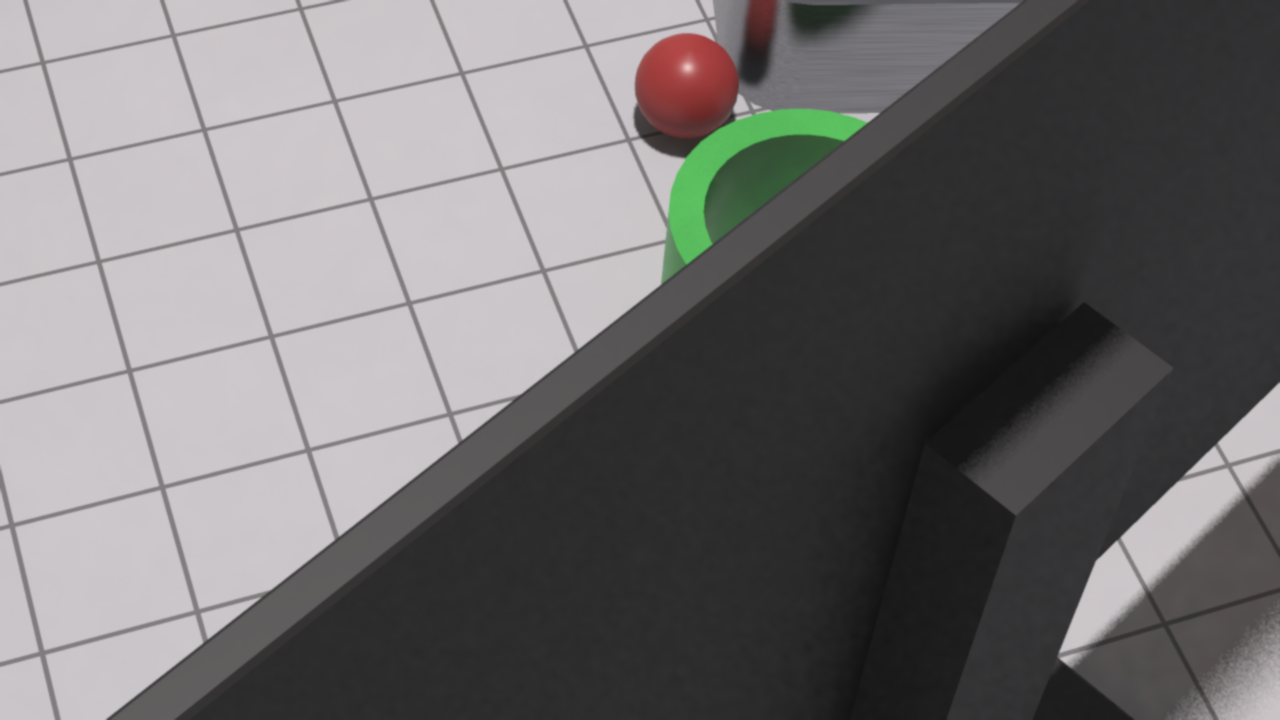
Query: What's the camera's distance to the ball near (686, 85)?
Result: Around 89.9 centimetres.
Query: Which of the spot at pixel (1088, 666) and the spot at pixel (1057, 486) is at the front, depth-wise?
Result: The spot at pixel (1057, 486), I think.
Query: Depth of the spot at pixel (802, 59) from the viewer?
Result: About 91.6 centimetres from the camera.
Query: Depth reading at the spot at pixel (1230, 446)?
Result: It's roughly 85.9 centimetres from the lens.
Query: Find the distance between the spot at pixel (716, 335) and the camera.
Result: Roughly 39.1 centimetres from the viewpoint.
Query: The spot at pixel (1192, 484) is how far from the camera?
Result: 84.9 centimetres.
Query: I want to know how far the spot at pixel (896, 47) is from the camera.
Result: Depth: 91.4 centimetres.
